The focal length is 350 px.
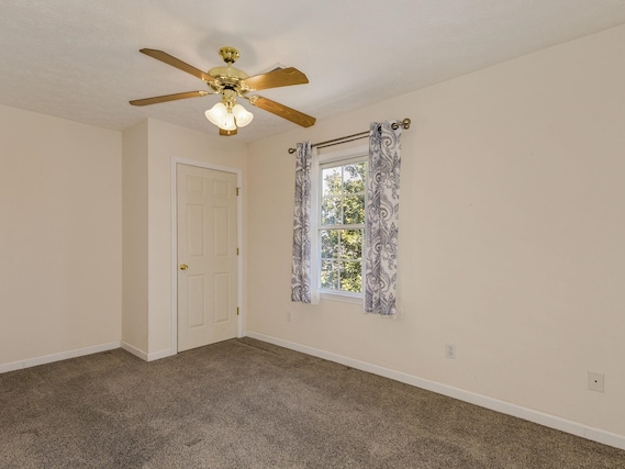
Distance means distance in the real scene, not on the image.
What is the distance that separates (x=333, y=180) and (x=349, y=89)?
1.01m

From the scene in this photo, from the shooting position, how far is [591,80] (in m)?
2.23

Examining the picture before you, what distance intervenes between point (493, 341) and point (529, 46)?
2.06 m

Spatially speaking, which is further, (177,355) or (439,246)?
(177,355)

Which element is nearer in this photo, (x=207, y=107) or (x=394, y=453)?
(x=394, y=453)

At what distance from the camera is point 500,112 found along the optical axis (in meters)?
2.58

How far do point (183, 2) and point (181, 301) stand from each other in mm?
2937

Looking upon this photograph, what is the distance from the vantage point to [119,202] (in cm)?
399

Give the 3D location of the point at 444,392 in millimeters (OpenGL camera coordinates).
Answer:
(1058, -1273, -2808)

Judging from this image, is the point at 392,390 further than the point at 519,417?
Yes

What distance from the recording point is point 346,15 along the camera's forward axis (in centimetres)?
200

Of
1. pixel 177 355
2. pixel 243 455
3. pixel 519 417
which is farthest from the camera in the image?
pixel 177 355

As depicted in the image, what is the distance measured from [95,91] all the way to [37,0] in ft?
3.80

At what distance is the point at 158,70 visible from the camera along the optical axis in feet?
8.42

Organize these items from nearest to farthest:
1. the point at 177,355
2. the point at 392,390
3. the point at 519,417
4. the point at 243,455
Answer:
the point at 243,455
the point at 519,417
the point at 392,390
the point at 177,355

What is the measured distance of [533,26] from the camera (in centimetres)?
213

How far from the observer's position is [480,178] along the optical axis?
2667 mm

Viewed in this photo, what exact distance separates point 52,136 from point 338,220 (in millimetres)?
3066

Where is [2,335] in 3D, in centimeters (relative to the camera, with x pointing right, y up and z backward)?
(-292, -95, -320)

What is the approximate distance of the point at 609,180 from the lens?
2.16m

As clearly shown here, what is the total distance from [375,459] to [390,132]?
2419 millimetres

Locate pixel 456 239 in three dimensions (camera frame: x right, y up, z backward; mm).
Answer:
(1144, -45, -2783)

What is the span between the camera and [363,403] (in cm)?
265
